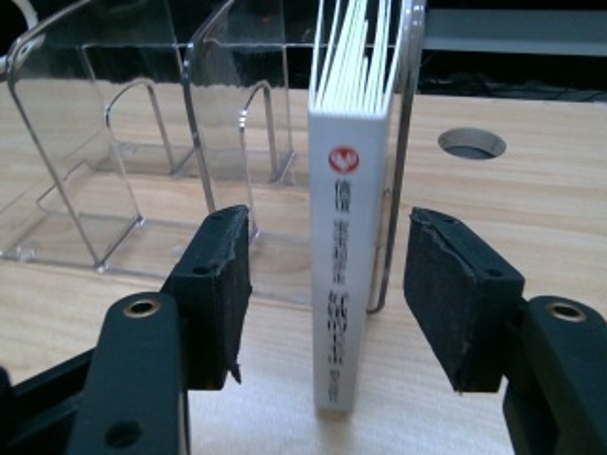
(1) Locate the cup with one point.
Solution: cup not visible
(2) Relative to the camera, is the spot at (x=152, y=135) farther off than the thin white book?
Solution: yep
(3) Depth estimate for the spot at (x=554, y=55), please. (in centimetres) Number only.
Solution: 172.0
